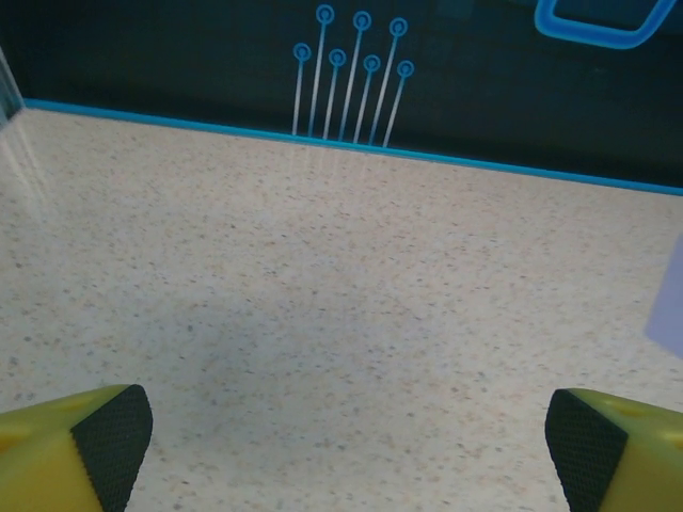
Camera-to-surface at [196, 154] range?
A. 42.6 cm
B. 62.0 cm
A.
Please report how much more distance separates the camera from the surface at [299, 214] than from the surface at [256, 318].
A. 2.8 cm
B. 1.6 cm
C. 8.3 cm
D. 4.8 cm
C.
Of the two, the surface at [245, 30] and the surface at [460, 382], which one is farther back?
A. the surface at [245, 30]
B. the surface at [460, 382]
A.
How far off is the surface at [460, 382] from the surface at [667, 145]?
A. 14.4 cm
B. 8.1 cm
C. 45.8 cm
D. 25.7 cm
C.
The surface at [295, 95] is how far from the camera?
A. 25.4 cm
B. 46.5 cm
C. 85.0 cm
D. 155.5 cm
B.
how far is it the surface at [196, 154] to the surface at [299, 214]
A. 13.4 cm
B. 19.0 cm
A.
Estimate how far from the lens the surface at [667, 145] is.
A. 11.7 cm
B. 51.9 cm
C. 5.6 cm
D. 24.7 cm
B.
